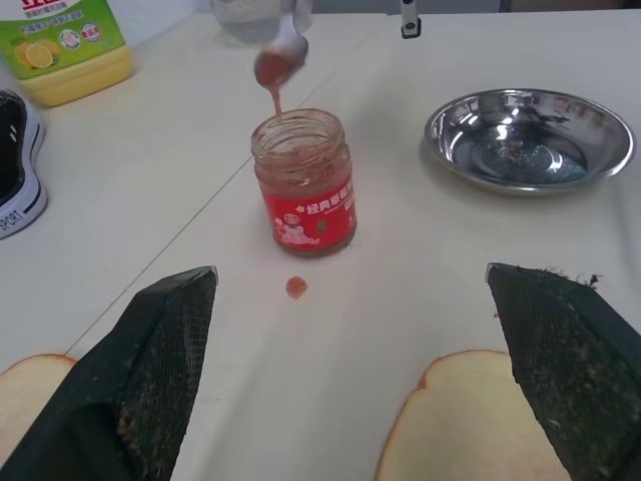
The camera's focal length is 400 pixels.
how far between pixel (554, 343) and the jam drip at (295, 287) Close to 18.5 cm.
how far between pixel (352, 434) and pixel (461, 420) Close to 4.9 cm.
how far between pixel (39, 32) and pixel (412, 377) Close to 56.5 cm.
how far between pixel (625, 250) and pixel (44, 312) Close to 36.8 cm.
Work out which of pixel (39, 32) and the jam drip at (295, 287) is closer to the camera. Should be the jam drip at (295, 287).
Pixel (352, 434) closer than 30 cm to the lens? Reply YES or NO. YES
